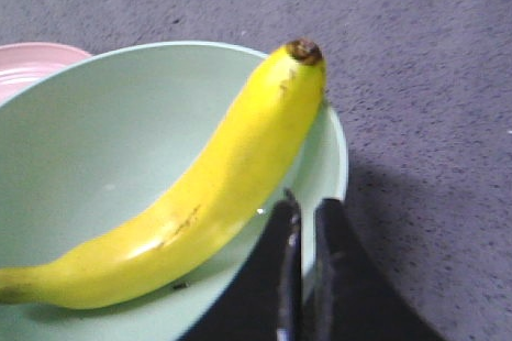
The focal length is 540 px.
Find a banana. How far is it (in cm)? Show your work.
Position in the image: (197, 202)
Opposite edges: (49, 304), (323, 90)
Size in pixels = sqrt((323 - 49)^2 + (304 - 90)^2) = 348 px
Physical size: about 16.6 cm
Depth = focal length * physical size / size in pixels = 540 * 16.6 / 348 = 25.8 cm
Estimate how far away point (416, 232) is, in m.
0.315
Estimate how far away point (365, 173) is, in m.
0.353
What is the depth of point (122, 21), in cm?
52.6
